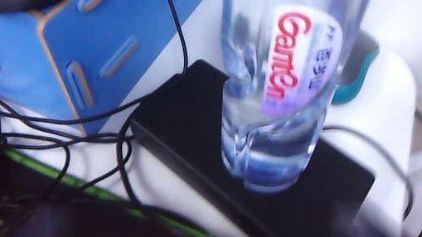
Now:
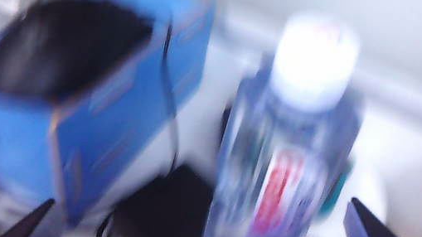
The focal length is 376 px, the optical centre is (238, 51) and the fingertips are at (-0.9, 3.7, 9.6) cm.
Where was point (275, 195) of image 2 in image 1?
[287, 52]
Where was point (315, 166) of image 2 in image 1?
[331, 9]
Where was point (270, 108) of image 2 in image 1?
out of view
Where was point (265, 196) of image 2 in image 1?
[276, 55]
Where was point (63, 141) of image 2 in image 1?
[56, 41]
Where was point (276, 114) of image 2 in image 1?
out of view
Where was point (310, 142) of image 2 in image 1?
out of view
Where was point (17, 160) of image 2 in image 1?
[21, 78]
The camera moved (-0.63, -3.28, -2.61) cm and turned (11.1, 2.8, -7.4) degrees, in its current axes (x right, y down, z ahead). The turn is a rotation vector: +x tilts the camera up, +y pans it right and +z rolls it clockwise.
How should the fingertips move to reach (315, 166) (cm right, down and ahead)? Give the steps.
In image 1: (331, 9)
Lens distortion: small
Corrected for the turn = (331, 9) rotated by (-11.1, -2.8, 7.4) degrees = (312, 93)
Shift in y = 93 - 166 = -73 px
Pixels from centre = 93 - 51 = 42 px
Depth = (focal length * move down - pixels from centre * move ahead) / shift = (376 * (-3.28) - 42 * (-2.61)) / (-73) = (-1233.28 - (-109.62)) / (-73) = -1123.66 / (-73) = 15.4 cm
Right of the camera = (x - centre x) * depth / focal length = (315 - 238) * 15.4 / 376 = 3.2 cm
Down from the camera = (y - centre y) * depth / focal length = (166 - 51) * 15.4 / 376 = 4.7 cm
Offset = (right, down, depth) - fingertips = (3.2, 4.7, 15.4) - (-0.9, 3.7, 9.6) = (4.1, 1.0, 5.8) cm
Between the fingers? no
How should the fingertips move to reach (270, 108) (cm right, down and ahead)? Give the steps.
In image 1: out of view, so can't triangulate
Depth by eye: about 16.0 cm
Right of the camera = (x - centre x) * depth / focal length = (270 - 238) * 16.0 / 376 = 1.4 cm
Down from the camera = (y - centre y) * depth / focal length = (108 - 51) * 16.0 / 376 = 2.4 cm
Offset = (right, down, depth) - fingertips = (1.4, 2.4, 16.0) - (-0.9, 3.7, 9.6) = (2.3, -1.3, 6.4) cm
Between the fingers? no
